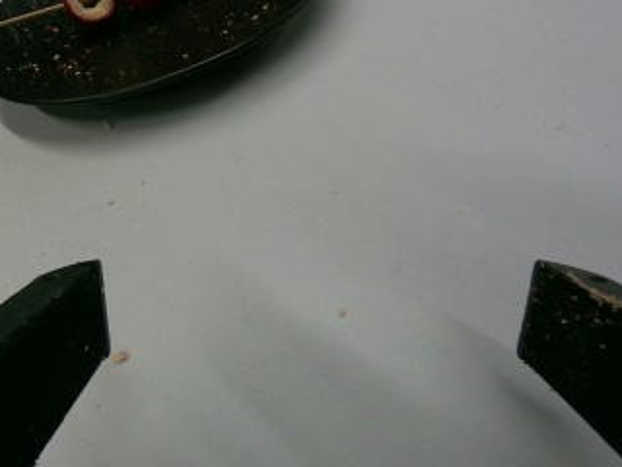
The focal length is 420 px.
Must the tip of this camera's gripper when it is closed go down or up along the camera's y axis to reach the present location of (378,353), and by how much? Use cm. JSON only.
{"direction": "down", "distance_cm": 2.6}

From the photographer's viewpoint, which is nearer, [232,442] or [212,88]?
[232,442]

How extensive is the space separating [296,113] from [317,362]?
0.109 meters

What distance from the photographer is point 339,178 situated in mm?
158

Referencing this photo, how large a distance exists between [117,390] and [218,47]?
0.485ft

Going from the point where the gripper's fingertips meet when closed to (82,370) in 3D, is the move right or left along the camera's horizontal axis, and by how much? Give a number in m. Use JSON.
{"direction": "left", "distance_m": 0.041}

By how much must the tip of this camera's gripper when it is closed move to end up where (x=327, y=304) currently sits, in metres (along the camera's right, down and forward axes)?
(0.006, 0.015, 0.016)

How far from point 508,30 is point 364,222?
0.124 metres

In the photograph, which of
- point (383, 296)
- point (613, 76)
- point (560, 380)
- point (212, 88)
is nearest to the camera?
point (560, 380)

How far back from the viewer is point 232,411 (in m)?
0.113

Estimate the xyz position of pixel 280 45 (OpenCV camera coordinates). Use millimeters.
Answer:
(-16, -96, 215)

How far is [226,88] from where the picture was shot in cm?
20.0

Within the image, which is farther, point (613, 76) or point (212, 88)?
point (212, 88)

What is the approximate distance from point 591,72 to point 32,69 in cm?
25.8

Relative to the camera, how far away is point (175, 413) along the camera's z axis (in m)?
0.114

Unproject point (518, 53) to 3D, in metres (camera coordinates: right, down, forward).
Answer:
(0.087, -0.076, 0.186)

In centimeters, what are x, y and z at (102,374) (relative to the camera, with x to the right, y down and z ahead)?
(-6.3, 4.3, 12.3)

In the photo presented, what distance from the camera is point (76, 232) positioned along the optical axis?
15.8 centimetres

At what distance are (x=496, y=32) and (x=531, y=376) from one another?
0.155 metres

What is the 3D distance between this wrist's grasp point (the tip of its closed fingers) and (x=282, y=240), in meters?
0.033

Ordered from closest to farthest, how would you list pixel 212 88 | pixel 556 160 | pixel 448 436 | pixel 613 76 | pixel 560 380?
1. pixel 560 380
2. pixel 448 436
3. pixel 556 160
4. pixel 613 76
5. pixel 212 88

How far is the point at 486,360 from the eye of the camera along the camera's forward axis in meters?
0.114

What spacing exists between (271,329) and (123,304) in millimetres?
52

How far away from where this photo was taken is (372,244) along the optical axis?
13.9cm

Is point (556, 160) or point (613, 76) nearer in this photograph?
point (556, 160)

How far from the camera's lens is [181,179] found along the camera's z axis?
168mm

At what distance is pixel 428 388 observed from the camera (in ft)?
0.366
